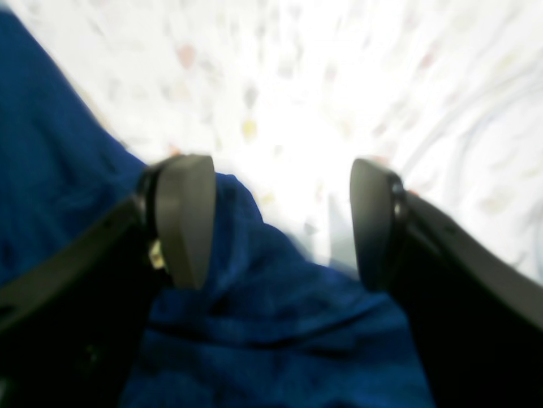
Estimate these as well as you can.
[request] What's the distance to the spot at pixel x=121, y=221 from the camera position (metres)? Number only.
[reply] 0.082
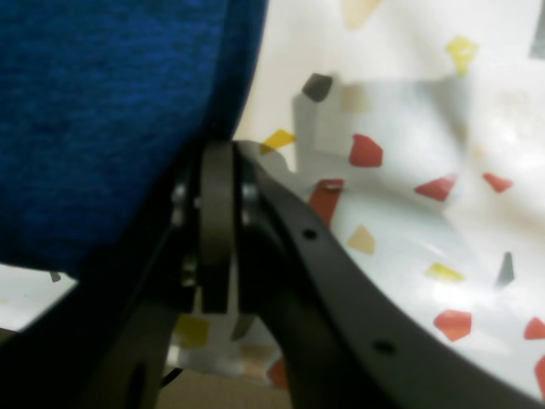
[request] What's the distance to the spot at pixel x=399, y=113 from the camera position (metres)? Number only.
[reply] 0.096
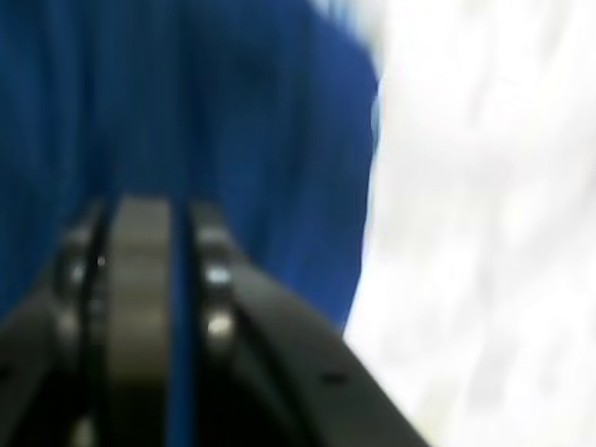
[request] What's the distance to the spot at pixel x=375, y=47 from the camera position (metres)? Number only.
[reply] 0.234
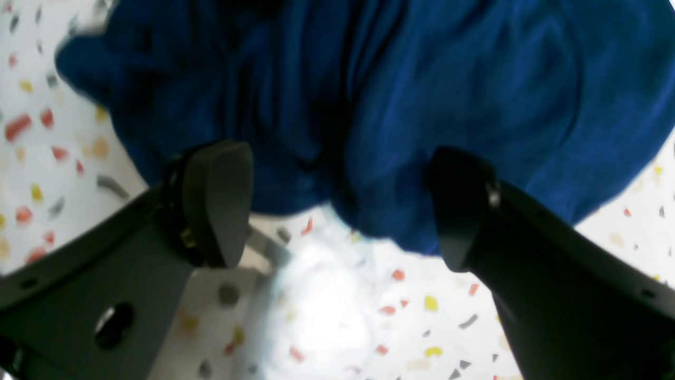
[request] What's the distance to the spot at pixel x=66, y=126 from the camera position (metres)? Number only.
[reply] 0.152
